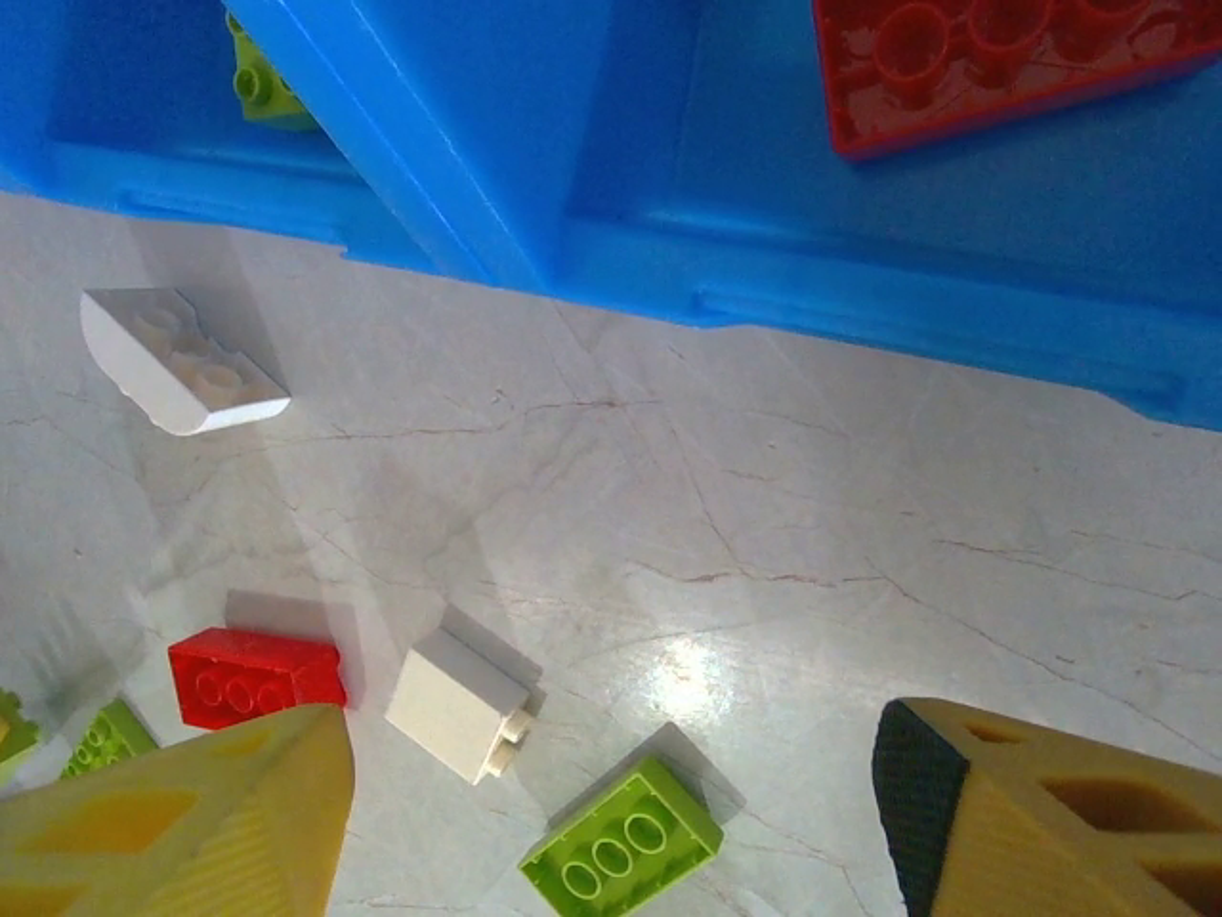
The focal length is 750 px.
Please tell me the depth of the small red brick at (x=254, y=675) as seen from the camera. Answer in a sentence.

The camera sees the small red brick at (x=254, y=675) at a depth of 263 millimetres.

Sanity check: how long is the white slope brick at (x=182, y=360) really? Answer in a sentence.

Measured end to end, the white slope brick at (x=182, y=360) is approximately 64 millimetres.

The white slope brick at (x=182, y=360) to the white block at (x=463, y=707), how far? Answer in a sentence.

The white slope brick at (x=182, y=360) and the white block at (x=463, y=707) are 142 millimetres apart.

